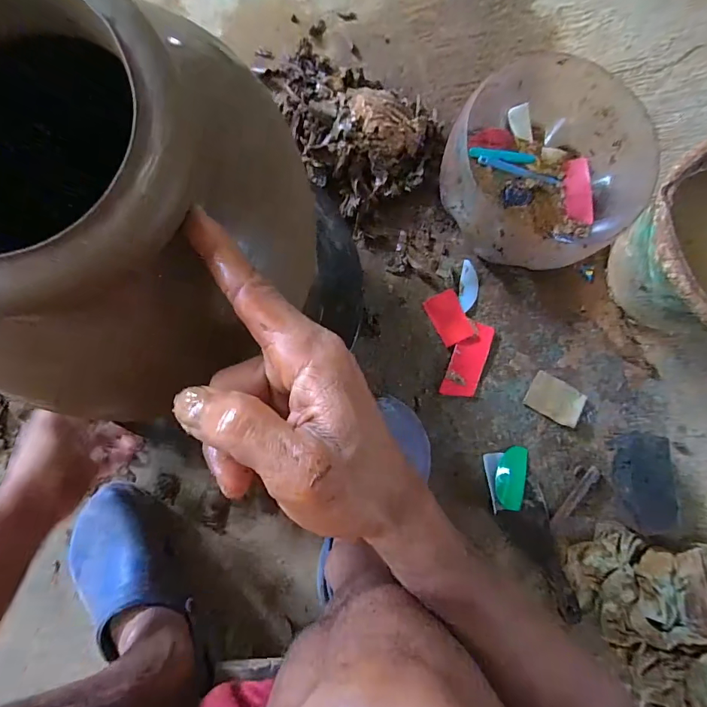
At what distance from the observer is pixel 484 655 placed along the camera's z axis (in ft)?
0.712

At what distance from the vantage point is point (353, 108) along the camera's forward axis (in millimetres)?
546

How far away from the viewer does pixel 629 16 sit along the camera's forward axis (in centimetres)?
66.9

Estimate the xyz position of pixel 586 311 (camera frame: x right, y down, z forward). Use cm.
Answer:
(33.5, -6.1, 61.0)

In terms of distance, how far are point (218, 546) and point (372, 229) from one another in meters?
0.462

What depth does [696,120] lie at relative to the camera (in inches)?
26.35

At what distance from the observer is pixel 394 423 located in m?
0.525

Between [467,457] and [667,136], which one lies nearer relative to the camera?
[467,457]

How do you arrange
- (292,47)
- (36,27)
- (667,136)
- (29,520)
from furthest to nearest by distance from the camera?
1. (667,136)
2. (292,47)
3. (29,520)
4. (36,27)

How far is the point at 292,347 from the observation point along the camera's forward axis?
0.185m

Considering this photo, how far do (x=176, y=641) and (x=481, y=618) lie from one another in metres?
0.335

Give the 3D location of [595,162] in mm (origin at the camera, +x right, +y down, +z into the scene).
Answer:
(348, -275, 610)

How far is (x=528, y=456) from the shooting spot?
0.585m

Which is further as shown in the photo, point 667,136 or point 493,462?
point 667,136

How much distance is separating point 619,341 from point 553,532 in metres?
0.284

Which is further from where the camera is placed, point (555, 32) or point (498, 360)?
point (555, 32)

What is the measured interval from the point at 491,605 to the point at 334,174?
0.519m

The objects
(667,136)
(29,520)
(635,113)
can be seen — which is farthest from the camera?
(667,136)

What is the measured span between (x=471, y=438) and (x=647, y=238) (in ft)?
1.074

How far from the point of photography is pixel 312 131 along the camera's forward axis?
0.561m

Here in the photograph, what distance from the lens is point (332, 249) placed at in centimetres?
49.7

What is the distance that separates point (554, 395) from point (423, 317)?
0.215 metres

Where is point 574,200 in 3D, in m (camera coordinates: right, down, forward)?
(0.317, -0.220, 0.608)
